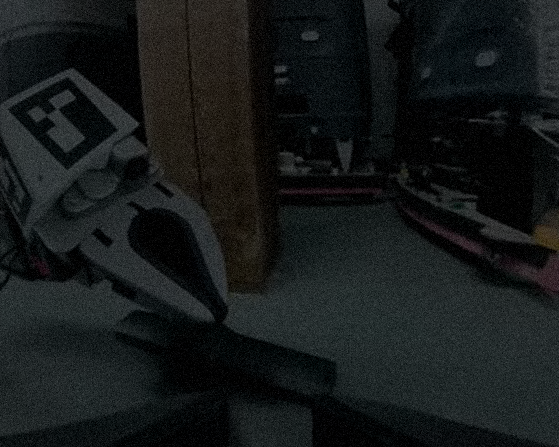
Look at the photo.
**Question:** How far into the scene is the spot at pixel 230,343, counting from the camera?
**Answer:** 0.248m

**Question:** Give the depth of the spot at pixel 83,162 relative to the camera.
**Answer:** 0.144m

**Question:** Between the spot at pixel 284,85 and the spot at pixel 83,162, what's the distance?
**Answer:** 0.834m

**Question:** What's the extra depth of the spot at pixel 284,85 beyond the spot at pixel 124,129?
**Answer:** 0.687m

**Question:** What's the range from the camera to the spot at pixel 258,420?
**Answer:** 0.207m

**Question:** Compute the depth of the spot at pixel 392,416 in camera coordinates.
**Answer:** 0.064m

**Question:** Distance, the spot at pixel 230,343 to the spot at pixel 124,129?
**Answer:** 0.204m

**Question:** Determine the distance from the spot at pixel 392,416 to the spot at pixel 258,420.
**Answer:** 0.191m

